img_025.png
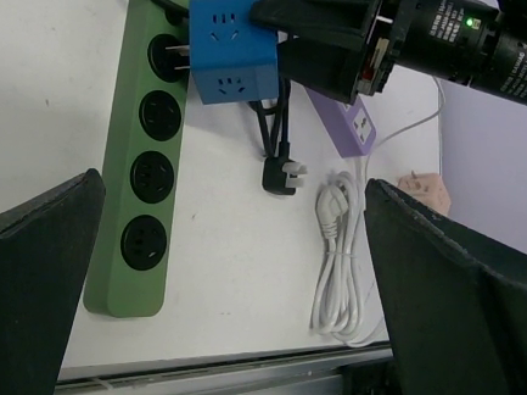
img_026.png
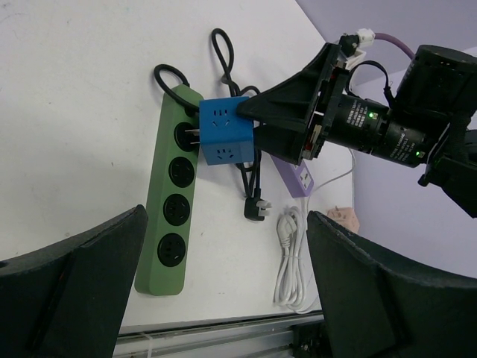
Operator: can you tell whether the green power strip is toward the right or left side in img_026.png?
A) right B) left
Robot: B
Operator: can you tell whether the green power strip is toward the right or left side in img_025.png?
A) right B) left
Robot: B
